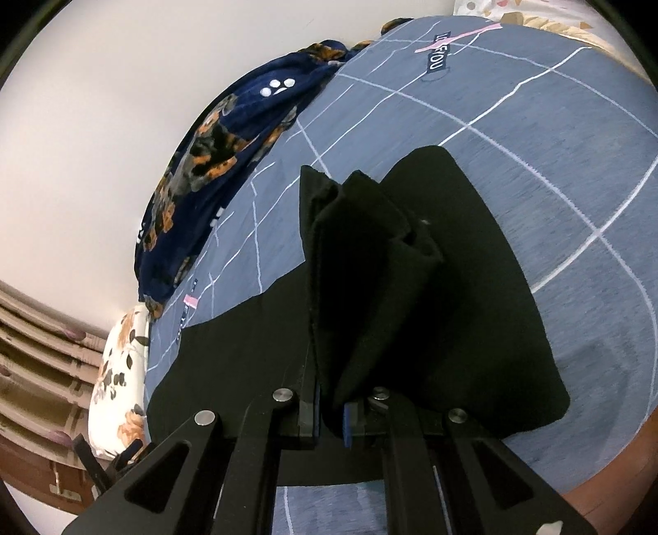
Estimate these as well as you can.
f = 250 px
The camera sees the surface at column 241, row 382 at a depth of 22 cm.
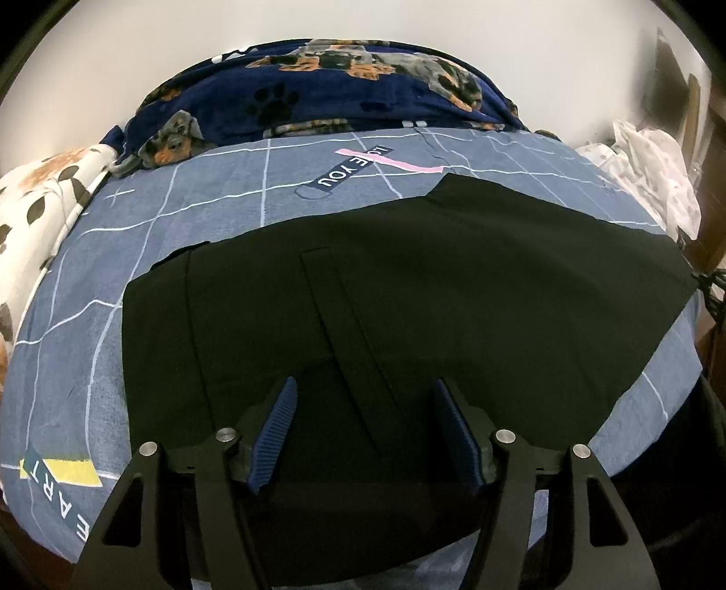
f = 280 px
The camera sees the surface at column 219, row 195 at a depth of 24 cm.
